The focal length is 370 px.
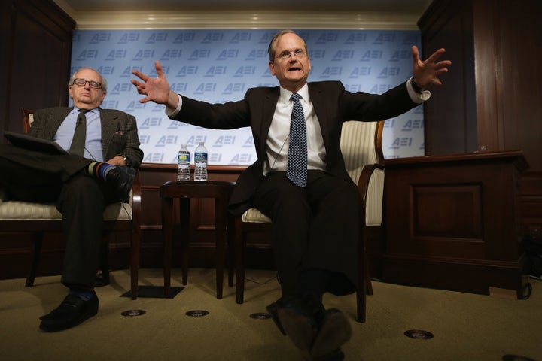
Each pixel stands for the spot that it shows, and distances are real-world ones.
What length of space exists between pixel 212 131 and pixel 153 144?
63 centimetres

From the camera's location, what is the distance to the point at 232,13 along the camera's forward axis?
392cm

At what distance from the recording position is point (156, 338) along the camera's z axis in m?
1.24

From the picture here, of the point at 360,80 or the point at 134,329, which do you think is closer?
the point at 134,329

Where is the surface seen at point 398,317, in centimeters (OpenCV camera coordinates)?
(53, 57, 153)

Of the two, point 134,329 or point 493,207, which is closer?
point 134,329

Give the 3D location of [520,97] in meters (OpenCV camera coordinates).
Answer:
(2.00, -0.67, 2.93)

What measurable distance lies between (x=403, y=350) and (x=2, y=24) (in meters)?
3.74

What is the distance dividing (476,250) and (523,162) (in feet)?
1.95

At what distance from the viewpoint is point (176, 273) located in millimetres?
2613

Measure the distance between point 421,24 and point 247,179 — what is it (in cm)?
317

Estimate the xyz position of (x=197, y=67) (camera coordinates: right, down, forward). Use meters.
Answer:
(-0.79, -1.21, 3.92)

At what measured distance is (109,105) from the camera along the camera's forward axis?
3.89m

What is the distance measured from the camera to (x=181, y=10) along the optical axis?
3924 millimetres

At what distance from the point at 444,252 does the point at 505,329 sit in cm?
80

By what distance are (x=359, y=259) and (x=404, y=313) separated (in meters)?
0.40

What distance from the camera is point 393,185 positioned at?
2.39 m

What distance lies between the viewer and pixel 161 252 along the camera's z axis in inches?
114

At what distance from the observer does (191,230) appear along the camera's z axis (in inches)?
116

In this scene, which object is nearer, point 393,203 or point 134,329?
point 134,329

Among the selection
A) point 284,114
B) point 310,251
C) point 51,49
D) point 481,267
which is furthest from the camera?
point 51,49

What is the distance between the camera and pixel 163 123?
12.6ft

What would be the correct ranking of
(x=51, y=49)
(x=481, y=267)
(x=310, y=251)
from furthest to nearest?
(x=51, y=49)
(x=481, y=267)
(x=310, y=251)
